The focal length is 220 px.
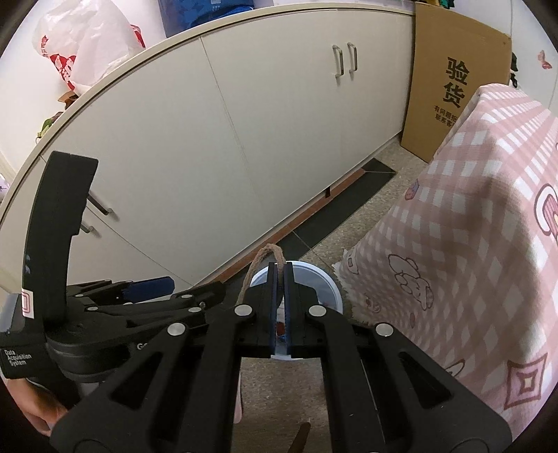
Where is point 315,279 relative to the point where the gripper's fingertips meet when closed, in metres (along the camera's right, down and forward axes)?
(0.090, 0.134, 0.408)

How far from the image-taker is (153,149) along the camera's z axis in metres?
0.364

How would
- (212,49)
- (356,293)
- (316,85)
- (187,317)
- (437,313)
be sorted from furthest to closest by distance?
(316,85) → (356,293) → (212,49) → (437,313) → (187,317)

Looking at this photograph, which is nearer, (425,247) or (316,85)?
(425,247)

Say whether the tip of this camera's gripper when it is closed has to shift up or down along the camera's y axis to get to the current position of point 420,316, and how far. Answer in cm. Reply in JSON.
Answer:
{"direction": "down", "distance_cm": 8.4}

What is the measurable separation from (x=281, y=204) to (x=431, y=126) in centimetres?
83.1

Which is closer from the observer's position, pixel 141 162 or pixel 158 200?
pixel 141 162

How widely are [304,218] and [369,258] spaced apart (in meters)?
0.635

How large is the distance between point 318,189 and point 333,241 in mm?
213

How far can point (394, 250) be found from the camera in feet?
0.637

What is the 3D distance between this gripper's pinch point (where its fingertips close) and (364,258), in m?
0.186

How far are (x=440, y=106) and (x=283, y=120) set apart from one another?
0.776 m

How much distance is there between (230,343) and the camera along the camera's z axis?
0.060 meters

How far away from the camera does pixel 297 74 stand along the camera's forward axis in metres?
0.450

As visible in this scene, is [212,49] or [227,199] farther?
[227,199]

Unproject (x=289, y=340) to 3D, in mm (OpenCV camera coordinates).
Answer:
(3, 45, 67)

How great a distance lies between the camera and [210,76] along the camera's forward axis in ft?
1.118

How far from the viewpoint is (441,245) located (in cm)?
12.4

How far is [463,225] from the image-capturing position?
0.097 m

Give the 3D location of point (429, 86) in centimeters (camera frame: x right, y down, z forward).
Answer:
(67.1, -57.3, 66.4)

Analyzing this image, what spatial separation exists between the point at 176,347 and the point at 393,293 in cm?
28.3

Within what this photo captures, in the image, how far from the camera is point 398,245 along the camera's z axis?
0.605ft

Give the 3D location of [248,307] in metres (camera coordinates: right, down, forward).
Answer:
(-0.013, 0.037, 0.080)

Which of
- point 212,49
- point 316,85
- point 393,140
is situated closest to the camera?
point 212,49

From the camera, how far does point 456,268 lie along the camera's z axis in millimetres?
114

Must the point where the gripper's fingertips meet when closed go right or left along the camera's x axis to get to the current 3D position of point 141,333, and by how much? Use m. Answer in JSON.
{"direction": "left", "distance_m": 0.058}

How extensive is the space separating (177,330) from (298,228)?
0.830 meters
